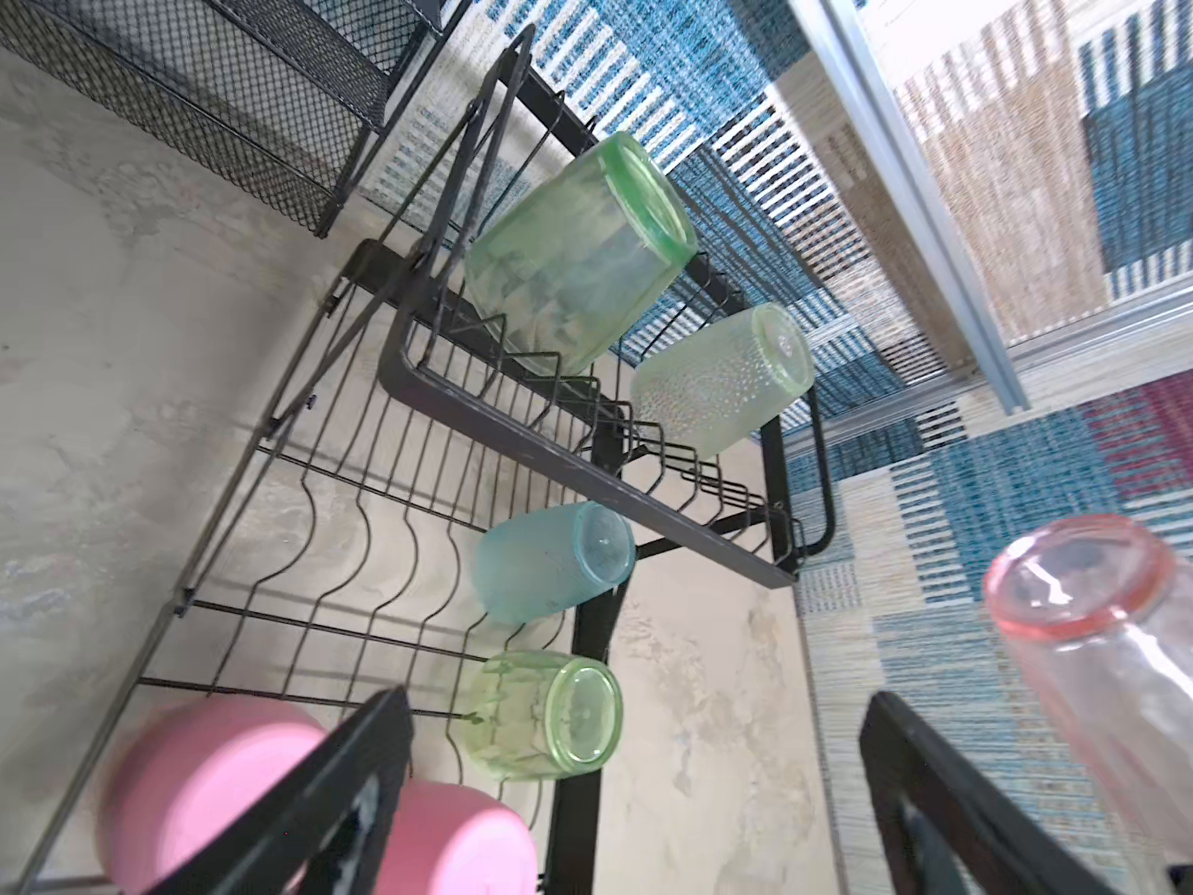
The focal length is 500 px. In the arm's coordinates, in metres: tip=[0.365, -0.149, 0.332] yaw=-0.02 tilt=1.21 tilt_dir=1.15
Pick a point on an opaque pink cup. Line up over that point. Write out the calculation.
Opaque pink cup: pixel (209, 759)
Where the gripper would land: (287, 754)
Gap right in the picture ≈ -0.024 m
Gap up in the picture ≈ -0.001 m
Picture right, in the arm's axes = (cos(yaw), sin(yaw)) = (cos(-0.02), sin(-0.02)) = (1.000, -0.020)
Picture up, in the arm's axes = (-sin(yaw), cos(yaw)) = (0.020, 1.000)
Move = gap right × picture right + gap up × picture up = -0.024 × (1.000, -0.020) + (-0.001) × (0.020, 1.000) = (-0.024, -0.001) m
Target = tip + move = (0.365, -0.149) + (-0.024, -0.001) = (0.341, -0.150) m
Length of the move = √((-0.024)² + (-0.001)²) = 0.024 m
Lined up before moving (within 0.02 m)? 0.024 ≥ 0.02, so no
